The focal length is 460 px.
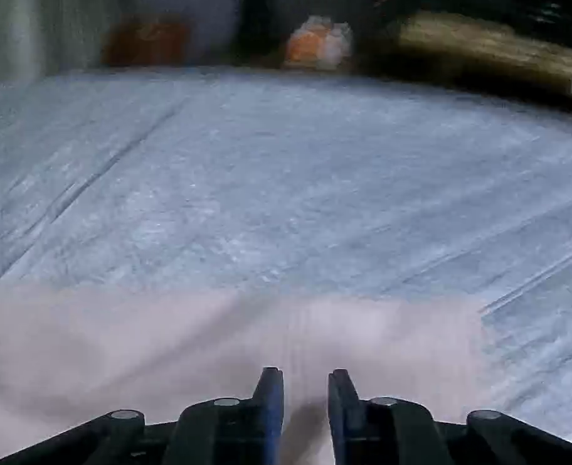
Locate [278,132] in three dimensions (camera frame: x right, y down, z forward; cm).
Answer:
(-0.8, -10.4, 48.0)

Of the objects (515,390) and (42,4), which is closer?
(515,390)

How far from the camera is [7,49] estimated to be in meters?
1.129

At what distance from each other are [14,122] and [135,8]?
1.113 m

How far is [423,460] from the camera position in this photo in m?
0.068

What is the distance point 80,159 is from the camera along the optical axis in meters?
0.444

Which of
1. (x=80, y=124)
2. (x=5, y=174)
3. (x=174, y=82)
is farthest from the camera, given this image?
(x=174, y=82)

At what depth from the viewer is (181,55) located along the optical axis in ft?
3.856

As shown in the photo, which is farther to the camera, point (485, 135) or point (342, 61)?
point (342, 61)

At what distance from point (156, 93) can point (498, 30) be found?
84.8 cm

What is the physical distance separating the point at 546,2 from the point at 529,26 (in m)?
0.080

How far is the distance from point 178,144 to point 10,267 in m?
0.213

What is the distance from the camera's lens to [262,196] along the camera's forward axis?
0.379 meters

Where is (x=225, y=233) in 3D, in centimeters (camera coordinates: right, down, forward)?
(-4.4, 0.0, 33.8)

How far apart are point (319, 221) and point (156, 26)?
108.5cm

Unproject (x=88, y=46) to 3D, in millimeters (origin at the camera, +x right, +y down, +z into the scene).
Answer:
(-588, -563, 1238)

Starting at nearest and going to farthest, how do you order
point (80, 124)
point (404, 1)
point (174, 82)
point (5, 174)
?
point (5, 174), point (80, 124), point (174, 82), point (404, 1)

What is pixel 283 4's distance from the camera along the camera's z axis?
1351 millimetres

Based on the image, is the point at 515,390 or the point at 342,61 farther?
the point at 342,61

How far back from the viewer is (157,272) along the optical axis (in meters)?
0.304

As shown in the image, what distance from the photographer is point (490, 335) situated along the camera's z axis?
257mm

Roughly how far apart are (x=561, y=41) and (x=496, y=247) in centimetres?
94.9

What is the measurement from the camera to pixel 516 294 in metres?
0.286
